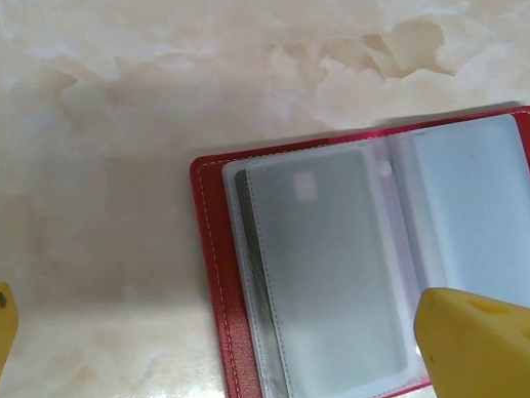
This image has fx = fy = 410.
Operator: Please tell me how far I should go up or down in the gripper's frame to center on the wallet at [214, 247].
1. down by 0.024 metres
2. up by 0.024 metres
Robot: 1.
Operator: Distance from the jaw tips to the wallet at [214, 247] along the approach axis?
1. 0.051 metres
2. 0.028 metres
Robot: 1.
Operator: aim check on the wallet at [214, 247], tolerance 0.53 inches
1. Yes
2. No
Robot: 2.
